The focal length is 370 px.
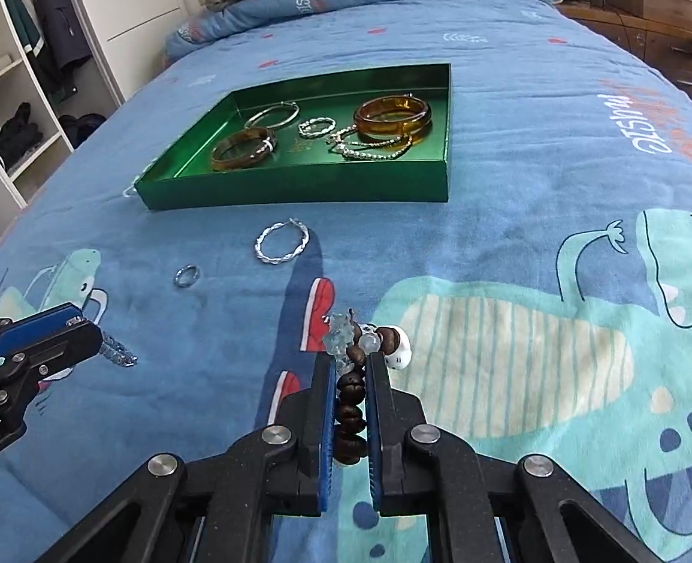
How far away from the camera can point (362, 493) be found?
0.151 meters

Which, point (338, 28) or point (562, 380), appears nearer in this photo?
point (562, 380)

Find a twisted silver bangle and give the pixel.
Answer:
(283, 241)

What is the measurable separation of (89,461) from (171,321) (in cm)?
12.4

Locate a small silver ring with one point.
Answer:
(187, 274)

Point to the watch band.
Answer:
(118,354)

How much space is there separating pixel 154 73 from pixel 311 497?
1979mm

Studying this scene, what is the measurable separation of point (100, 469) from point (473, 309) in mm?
259

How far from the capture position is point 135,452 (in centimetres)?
18.6

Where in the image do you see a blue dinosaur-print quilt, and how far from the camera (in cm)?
(551, 216), 22.1 cm

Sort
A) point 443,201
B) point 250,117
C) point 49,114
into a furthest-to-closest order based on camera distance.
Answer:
point 49,114 > point 250,117 > point 443,201

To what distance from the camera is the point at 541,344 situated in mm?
171

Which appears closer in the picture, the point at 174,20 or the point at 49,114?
the point at 49,114

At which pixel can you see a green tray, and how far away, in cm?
(293, 193), 28.3 cm

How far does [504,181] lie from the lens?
0.255 meters

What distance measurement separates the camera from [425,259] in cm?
22.5

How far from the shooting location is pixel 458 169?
276mm

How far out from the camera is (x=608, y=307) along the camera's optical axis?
6.65 inches

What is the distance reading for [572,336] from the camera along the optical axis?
16.8 centimetres

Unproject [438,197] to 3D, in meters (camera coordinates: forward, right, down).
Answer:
(0.252, 0.065, -0.059)

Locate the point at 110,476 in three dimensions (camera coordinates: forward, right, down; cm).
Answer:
(17.9, -15.2, 12.8)

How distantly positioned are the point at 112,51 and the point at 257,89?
1.393 m
